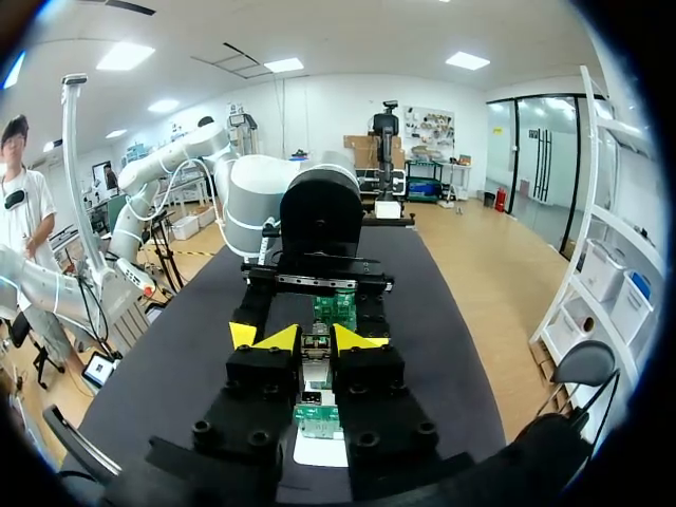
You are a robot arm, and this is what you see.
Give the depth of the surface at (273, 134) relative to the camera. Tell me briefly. The camera is separated from the surface at (273, 134) by 382.4 centimeters.
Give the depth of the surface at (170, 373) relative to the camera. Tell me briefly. The camera is separated from the surface at (170, 373) by 27.9 centimeters.
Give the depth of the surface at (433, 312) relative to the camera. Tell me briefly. The camera is separated from the surface at (433, 312) by 40.9 centimeters.
